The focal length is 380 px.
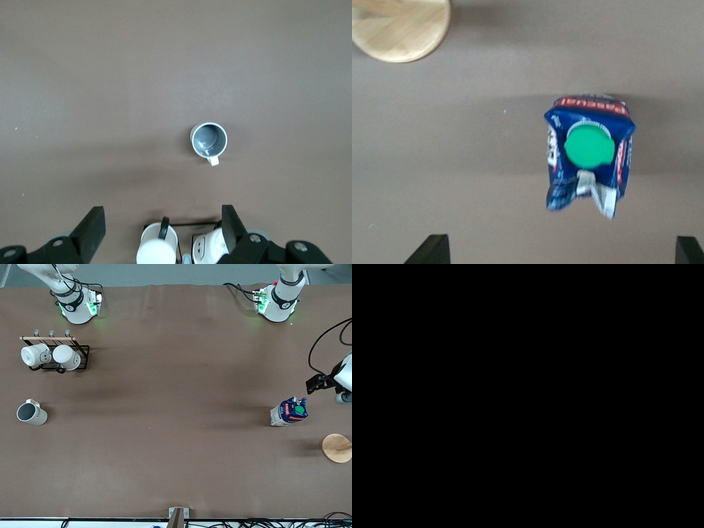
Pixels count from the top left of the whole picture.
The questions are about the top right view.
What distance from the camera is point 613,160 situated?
27.1 cm

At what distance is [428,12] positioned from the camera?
1.487 feet

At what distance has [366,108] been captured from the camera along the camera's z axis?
49.7 centimetres

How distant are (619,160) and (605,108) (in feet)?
0.135

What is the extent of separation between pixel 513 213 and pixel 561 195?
0.736 ft

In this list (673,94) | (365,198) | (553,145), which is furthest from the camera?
(365,198)

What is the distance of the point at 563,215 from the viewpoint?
0.483m

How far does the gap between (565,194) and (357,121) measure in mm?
327

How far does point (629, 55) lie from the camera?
1.426 feet

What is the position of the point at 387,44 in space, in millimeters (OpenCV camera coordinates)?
(-161, -103, 467)

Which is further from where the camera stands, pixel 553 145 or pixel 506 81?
pixel 506 81

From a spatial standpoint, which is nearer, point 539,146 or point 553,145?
point 553,145

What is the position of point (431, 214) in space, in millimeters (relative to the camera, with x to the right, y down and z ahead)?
(-119, 104, 510)

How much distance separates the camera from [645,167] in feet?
1.495

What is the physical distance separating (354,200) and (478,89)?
215mm

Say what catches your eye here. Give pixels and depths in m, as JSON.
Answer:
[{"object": "milk", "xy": [591, 147], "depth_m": 0.270}]

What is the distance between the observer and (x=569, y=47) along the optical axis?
0.444 meters

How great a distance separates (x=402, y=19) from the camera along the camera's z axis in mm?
459
